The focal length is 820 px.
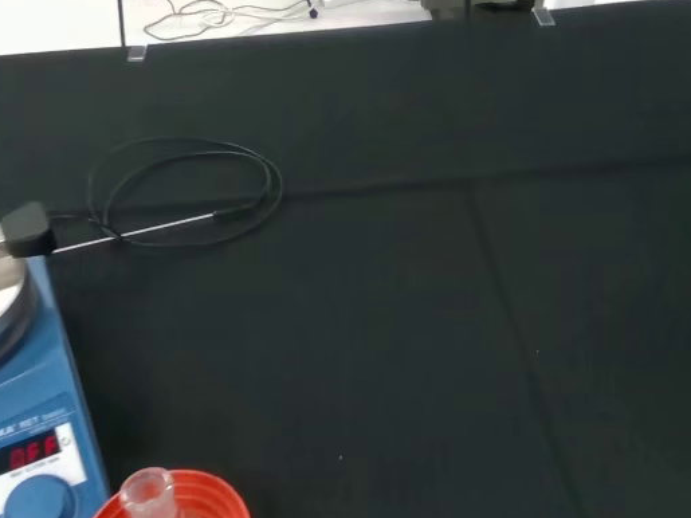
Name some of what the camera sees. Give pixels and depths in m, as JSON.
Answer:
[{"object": "red stand", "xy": [231, 515], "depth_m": 0.466}]

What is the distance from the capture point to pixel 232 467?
544mm

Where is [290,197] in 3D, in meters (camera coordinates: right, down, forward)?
(-0.051, -0.057, 0.759)

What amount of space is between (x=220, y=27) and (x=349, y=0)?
16.97 inches

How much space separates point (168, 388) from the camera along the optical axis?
0.597 meters

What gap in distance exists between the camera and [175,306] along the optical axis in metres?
0.660

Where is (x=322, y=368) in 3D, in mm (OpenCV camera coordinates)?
(-17, 80, 603)

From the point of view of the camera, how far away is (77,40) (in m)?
2.566

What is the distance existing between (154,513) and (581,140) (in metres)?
0.560

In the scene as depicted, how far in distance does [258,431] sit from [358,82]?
47.3 cm

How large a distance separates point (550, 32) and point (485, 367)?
0.537 m

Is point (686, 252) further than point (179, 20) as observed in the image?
No

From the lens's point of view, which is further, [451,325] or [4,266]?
[451,325]

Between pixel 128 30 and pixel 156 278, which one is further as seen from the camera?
pixel 128 30

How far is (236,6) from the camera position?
270.9 centimetres

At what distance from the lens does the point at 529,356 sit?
60.0 centimetres

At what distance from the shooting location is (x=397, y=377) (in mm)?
592

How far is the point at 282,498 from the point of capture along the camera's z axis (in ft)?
1.720
